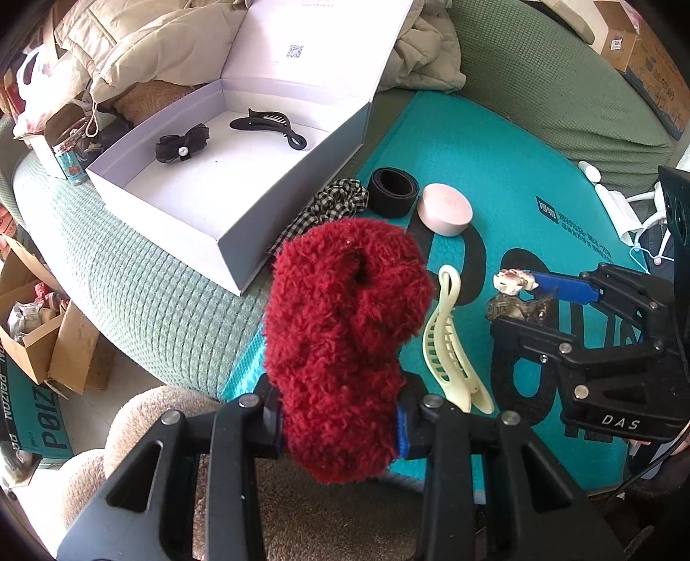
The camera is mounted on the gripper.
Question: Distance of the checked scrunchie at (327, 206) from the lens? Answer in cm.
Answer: 19.1 cm

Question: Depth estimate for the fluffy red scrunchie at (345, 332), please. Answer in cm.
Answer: 8.8 cm

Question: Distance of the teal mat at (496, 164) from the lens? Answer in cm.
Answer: 31.3 cm

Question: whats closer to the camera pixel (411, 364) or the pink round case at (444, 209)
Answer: Pixel (411, 364)

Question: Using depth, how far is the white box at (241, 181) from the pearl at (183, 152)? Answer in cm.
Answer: 9.0 cm

